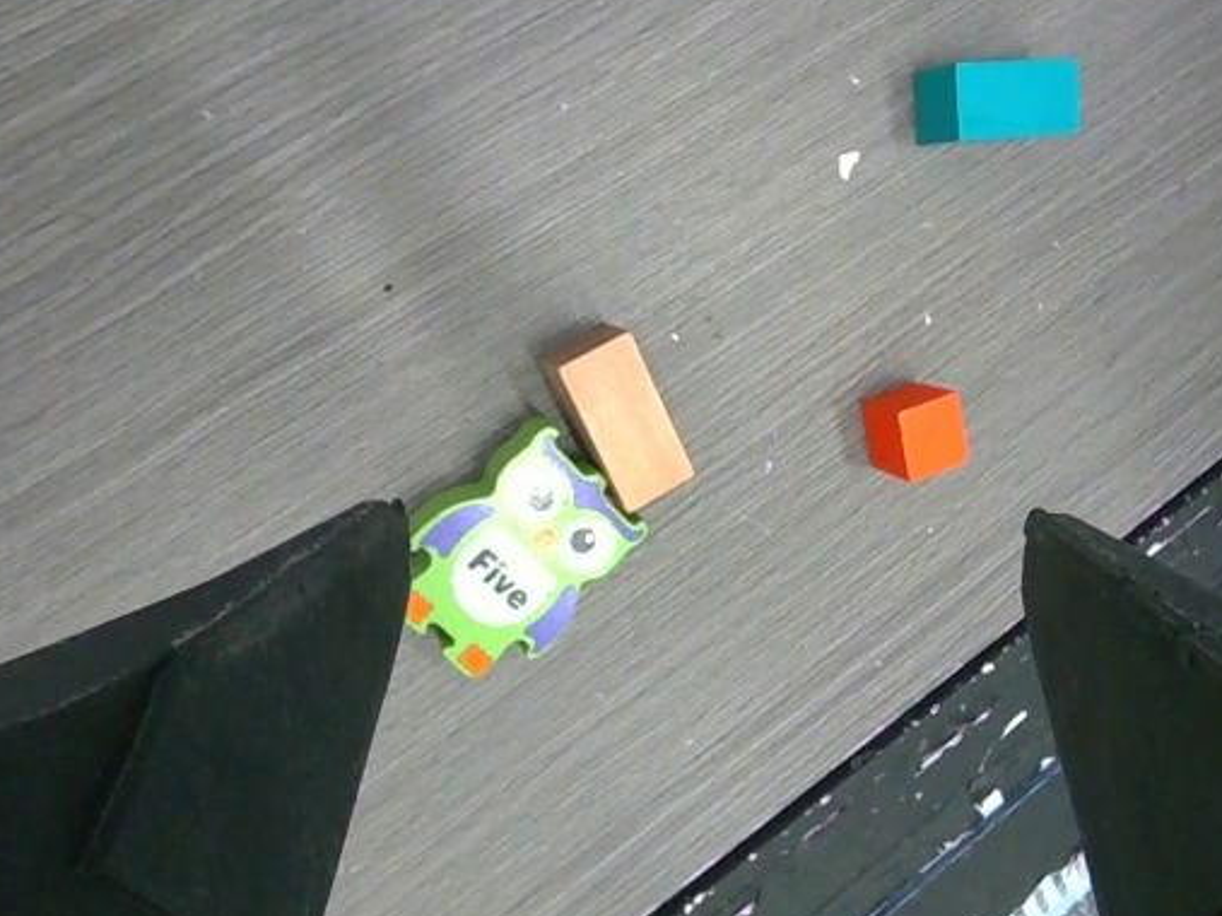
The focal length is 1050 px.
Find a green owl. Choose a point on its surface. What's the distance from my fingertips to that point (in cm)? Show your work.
Where the fingertips would meet: pixel (712, 522), depth ≈ 14.9 cm
Green owl: pixel (529, 533), depth ≈ 30.7 cm
Forward = object depth - fingertip depth = 30.7 - 14.9 = 15.8 cm
Right of the fingertips ≈ -5.7 cm
Down from the fingertips ≈ 2.2 cm
Total distance = √(forward² + right² + down²) = √(15.8² + (-5.7)² + 2.2²) = 16.9 cm
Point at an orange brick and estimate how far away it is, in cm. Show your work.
Position in the image: (919, 444)
Edges: (906, 383), (924, 478)
Size in the image = √((924 - 906)² + (478 - 383)²) = 97 px
True size ≈ 3.3 cm
Distance = focal length × true size / size in the image = 1050 × 3.3 / 97 = 35.7 cm
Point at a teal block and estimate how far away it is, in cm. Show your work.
Position in the image: (982, 100)
Edges: (917, 105), (1078, 96)
Size in the image = √((1078 - 917)² + (105 - 96)²) = 161 px
True size ≈ 5.5 cm
Distance = focal length × true size / size in the image = 1050 × 5.5 / 161 = 35.9 cm
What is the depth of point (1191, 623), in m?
0.10
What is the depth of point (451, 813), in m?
0.33
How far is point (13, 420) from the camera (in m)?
0.27
